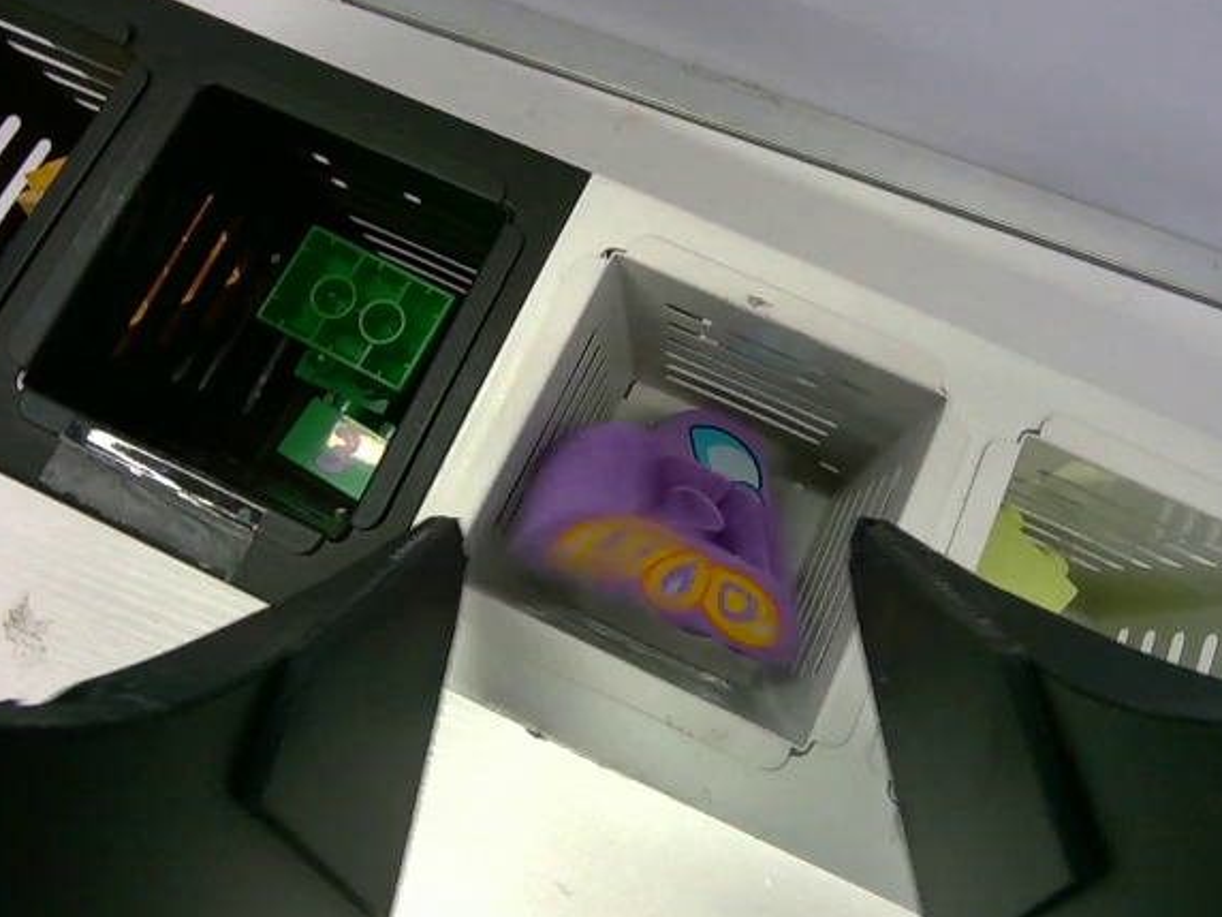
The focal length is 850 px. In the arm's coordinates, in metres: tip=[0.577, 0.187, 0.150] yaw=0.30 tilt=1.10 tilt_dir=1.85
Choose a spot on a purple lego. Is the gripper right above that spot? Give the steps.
Purple lego: pixel (652, 516)
Going straight down, the gripper lands at: (650, 550)
Gap right in the image ~ 0.001 m
Gap up in the image ~ 0.007 m
Image right, in the arm's axes = (cos(yaw), sin(yaw)) = (cos(0.30), sin(0.30)) = (0.955, 0.296)
Image up, in the arm's axes = (-sin(yaw), cos(yaw)) = (-0.296, 0.955)
Move = gap right * image right + gap up * image up = 0.001 * (0.955, 0.296) + 0.007 * (-0.296, 0.955) = (-0.001, 0.007) m
Goal = tip + move = (0.577, 0.187) + (-0.001, 0.007) = (0.576, 0.194) m
Length of the move = sqrt((-0.001)**2 + 0.007**2) = 0.007 m
Lined up (within 0.02 m)? 0.007 < 0.02, so yes
